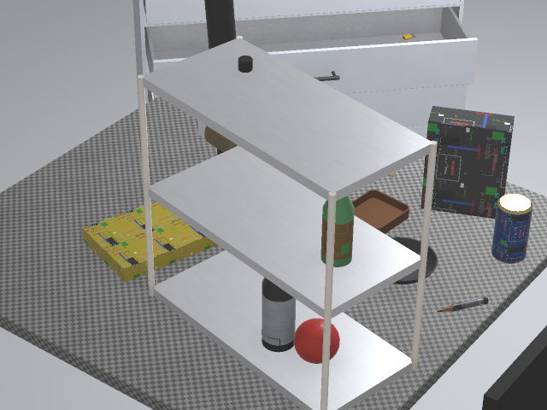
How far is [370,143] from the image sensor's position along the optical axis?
6.944 ft

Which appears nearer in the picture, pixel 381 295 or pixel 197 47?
pixel 381 295

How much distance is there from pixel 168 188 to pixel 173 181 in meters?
0.023

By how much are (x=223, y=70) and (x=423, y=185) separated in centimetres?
61.7

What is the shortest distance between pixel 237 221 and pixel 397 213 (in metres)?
0.534

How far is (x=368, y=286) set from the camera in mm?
2181

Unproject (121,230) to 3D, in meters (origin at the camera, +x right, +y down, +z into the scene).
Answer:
(-0.292, 0.049, 2.656)

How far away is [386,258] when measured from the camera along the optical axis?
2243 millimetres

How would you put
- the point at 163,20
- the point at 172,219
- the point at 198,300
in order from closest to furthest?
the point at 198,300, the point at 172,219, the point at 163,20

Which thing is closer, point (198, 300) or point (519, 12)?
point (198, 300)

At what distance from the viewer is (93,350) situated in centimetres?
241.1

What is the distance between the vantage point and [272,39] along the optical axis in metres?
3.765

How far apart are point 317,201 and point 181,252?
0.362 m

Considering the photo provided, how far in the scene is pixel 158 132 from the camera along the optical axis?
3015 millimetres

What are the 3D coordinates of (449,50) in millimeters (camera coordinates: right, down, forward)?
(452, -395, 3531)

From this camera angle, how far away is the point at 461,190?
2.735m

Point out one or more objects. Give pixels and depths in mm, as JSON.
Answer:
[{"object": "bottle", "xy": [277, 318], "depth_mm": 2343}, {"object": "tray", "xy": [380, 210], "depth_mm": 2770}]

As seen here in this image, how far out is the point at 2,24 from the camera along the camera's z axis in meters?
4.824
